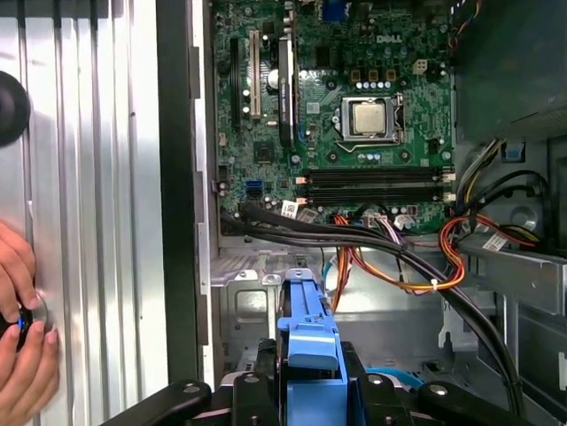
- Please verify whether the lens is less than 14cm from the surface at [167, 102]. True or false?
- false
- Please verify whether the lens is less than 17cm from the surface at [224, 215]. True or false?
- false
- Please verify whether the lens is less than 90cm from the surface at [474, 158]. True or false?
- true
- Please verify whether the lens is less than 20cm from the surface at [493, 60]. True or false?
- false
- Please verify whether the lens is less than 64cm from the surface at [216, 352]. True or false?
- true
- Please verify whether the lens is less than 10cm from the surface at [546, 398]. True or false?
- false
